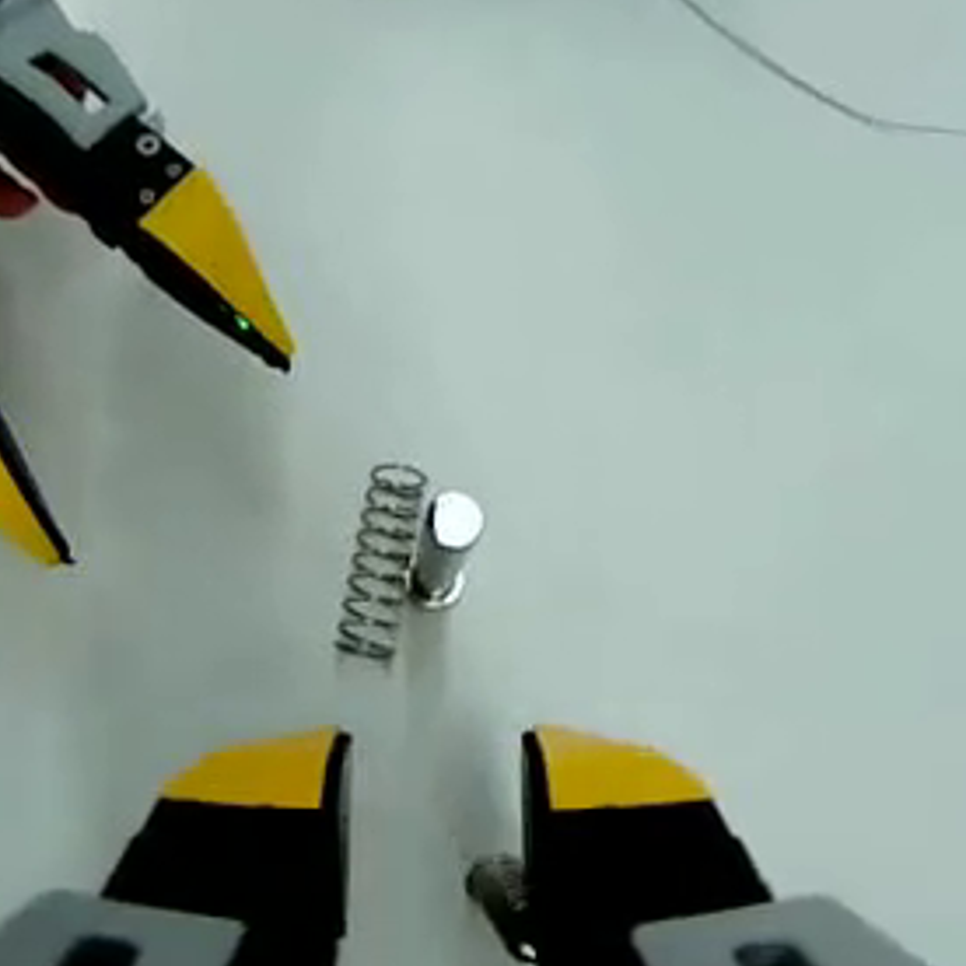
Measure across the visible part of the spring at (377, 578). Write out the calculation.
True span ≈ 5.5 cm
Endpoints: (361, 657), (402, 465)
Apparent span = sqrt((402 - 361)^2 + (657 - 465)^2) = 196 px
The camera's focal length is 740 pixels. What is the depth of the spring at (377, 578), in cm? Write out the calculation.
Depth = focal length * true span / apparent span = 740 * 5.5 / 196 = 20.8 cm
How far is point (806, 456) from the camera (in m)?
0.224
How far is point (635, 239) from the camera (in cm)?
25.9
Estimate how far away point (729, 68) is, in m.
0.319
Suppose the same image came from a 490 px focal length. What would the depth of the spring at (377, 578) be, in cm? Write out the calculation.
Depth = focal length * true span / apparent span = 490 * 5.5 / 196 = 13.8 cm
